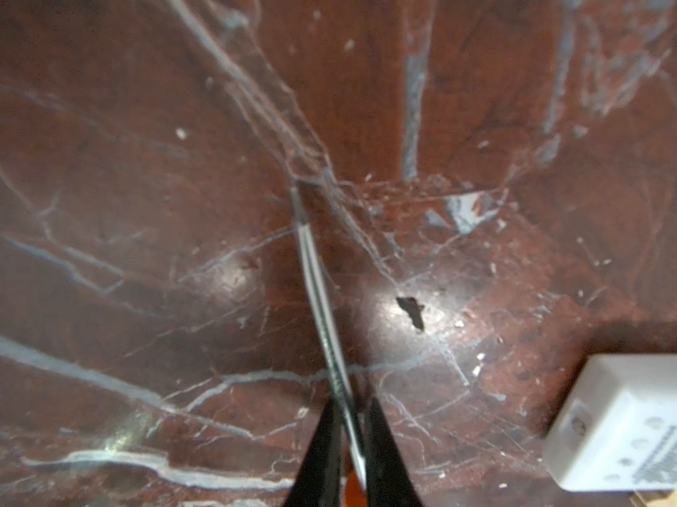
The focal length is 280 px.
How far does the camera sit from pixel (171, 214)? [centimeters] 6.7
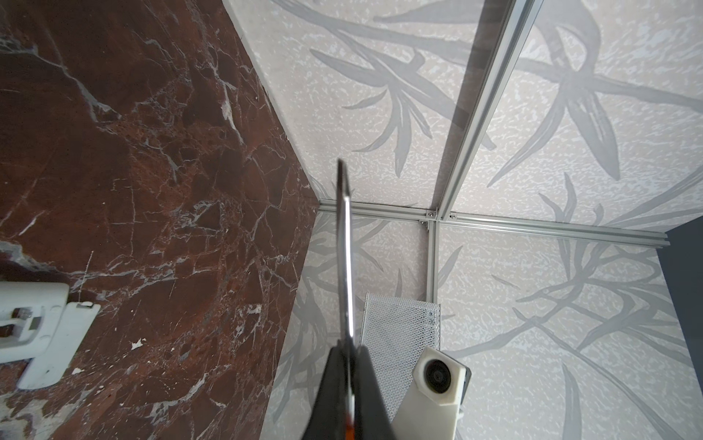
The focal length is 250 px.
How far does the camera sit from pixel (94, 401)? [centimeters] 23.1
